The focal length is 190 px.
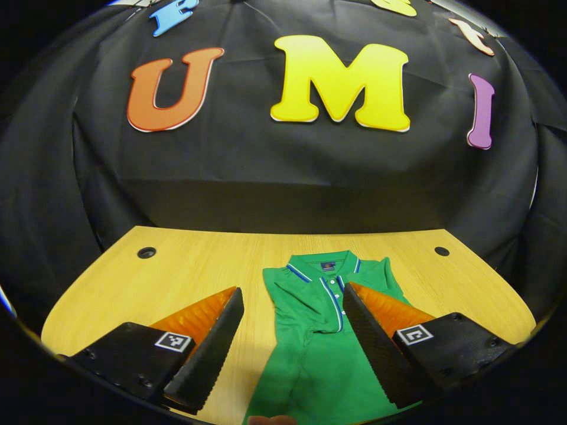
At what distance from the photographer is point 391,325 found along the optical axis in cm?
7.5

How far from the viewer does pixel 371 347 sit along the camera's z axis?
72 millimetres

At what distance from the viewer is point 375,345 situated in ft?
0.226

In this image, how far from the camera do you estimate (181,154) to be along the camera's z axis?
38.4cm

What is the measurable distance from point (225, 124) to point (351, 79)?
291 millimetres

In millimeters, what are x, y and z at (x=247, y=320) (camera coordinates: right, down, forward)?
(-63, 196, 257)

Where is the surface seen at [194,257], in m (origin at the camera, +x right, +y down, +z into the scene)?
(-0.211, 0.117, 0.398)

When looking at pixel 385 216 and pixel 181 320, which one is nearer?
pixel 181 320

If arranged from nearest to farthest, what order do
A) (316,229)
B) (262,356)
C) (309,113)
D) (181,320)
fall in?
1. (181,320)
2. (262,356)
3. (309,113)
4. (316,229)

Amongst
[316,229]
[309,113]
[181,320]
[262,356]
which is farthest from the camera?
[316,229]

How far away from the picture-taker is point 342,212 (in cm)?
45.7

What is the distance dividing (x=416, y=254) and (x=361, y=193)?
0.240 m

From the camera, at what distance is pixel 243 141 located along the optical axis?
371 mm

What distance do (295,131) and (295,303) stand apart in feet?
1.224

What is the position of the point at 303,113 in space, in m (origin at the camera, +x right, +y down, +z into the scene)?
(0.037, -0.233, 0.339)

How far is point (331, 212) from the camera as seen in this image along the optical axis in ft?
1.499

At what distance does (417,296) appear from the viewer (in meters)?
0.266

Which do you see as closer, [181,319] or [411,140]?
[181,319]

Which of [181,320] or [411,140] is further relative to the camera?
[411,140]

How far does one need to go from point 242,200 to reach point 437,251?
555 millimetres

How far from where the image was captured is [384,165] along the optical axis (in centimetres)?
38.4

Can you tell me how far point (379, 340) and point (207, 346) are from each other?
3.48 inches

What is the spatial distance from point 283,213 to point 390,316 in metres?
0.390
